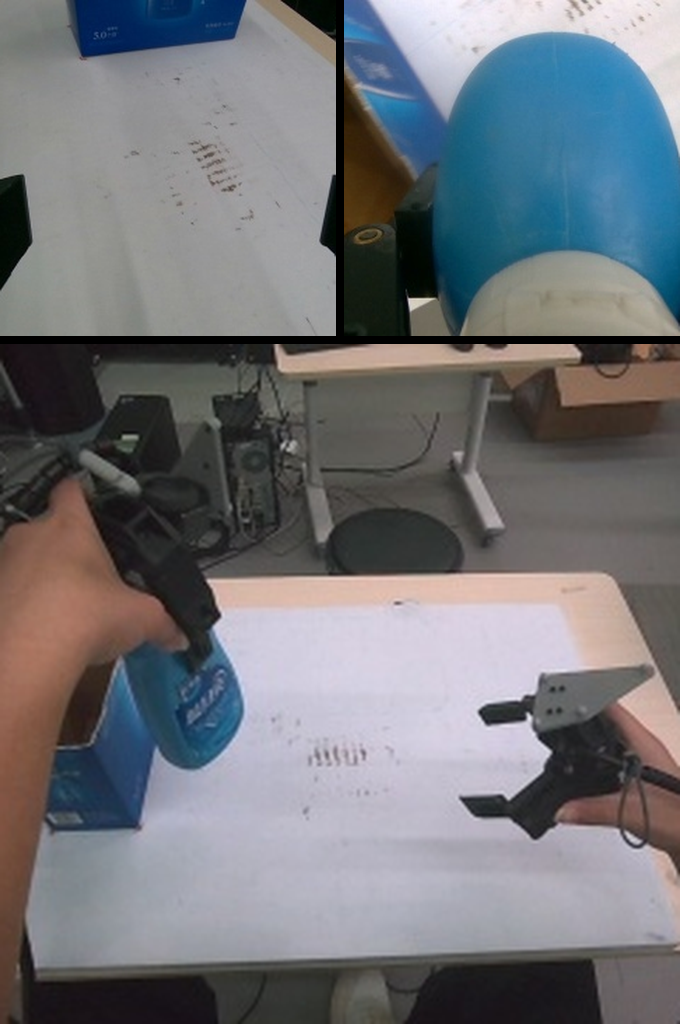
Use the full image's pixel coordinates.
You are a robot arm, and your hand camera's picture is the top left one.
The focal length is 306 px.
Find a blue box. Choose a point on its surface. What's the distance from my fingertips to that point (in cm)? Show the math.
Where the fingertips would meet: pixel (172, 185), depth: about 11.2 cm
Blue box: pixel (156, 21), depth: about 42.1 cm
Forward = object depth - fingertip depth = 42.1 - 11.2 = 30.9 cm
Right of the fingertips: about 0.2 cm
Down from the fingertips: about -20.9 cm
Total distance = sqrt(forward^2 + right^2 + down^2) = sqrt(30.9^2 + 0.2^2 + (-20.9)^2) = 37.3 cm
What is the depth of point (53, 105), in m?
0.364
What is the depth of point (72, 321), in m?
0.220
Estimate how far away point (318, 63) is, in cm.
45.2
